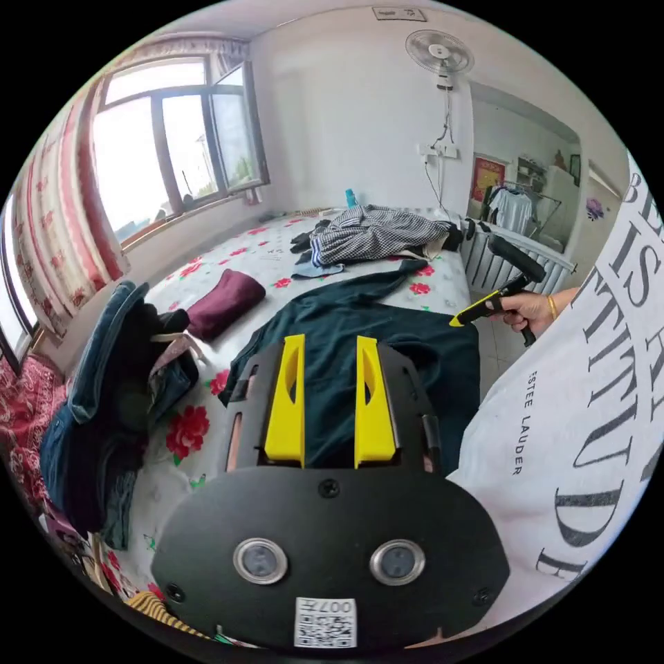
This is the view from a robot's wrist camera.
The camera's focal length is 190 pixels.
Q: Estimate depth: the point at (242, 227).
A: ~176.7 cm
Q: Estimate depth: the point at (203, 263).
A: ~121.7 cm
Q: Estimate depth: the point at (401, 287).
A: ~69.2 cm
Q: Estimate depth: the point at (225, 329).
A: ~62.3 cm
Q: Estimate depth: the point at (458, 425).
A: ~32.6 cm
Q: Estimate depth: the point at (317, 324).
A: ~56.9 cm
